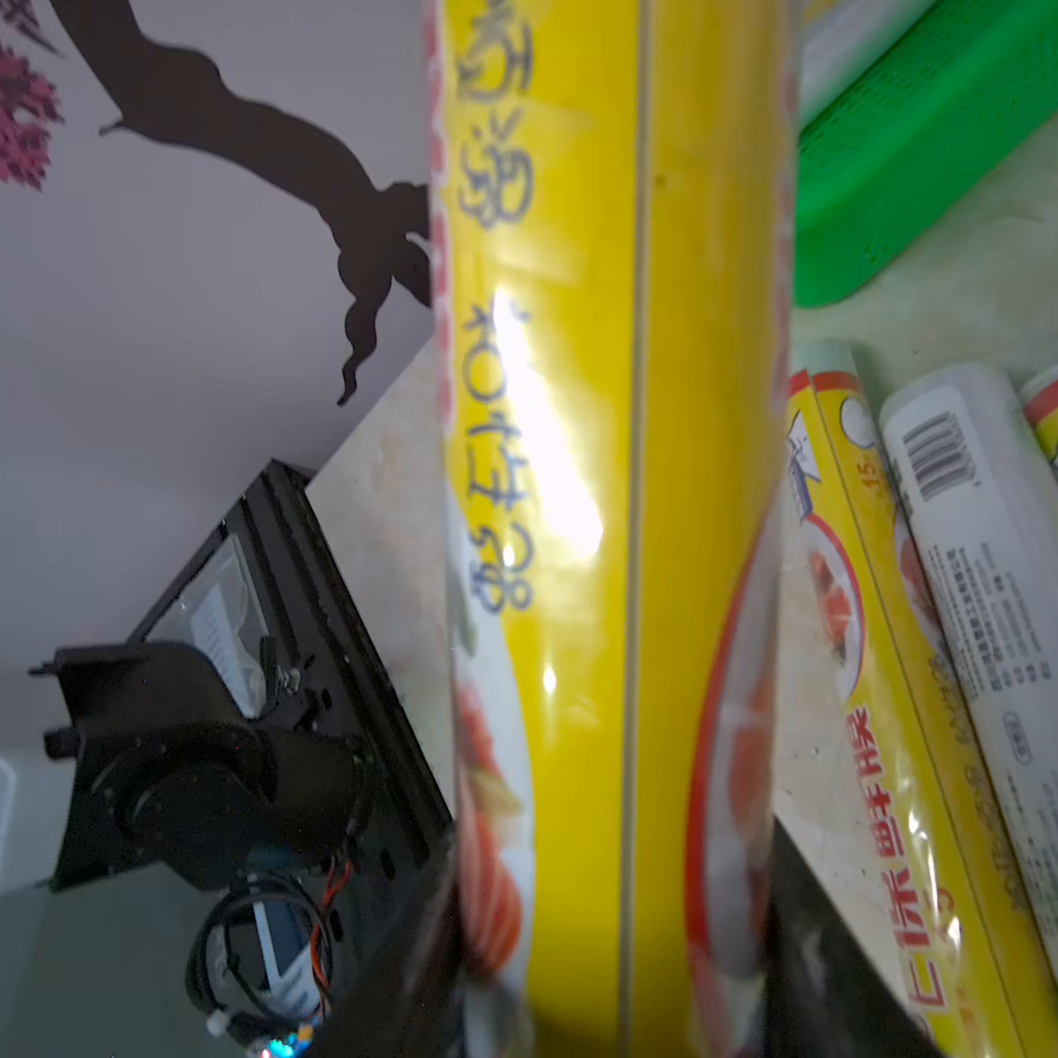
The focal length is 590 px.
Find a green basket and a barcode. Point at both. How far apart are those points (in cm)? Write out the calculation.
Green basket: at (989, 63), depth ≈ 21.8 cm
Barcode: at (942, 465), depth ≈ 21.2 cm
Gap in the image plane ≈ 14.0 cm
Depth gap = 21.8 - 21.2 = 0.6 cm
Distance = √(gap in the image plane² + depth gap²) = √(14.0² + 0.6²) = 14.0 cm
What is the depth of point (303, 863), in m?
0.294
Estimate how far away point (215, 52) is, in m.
0.392
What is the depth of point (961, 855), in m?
0.174
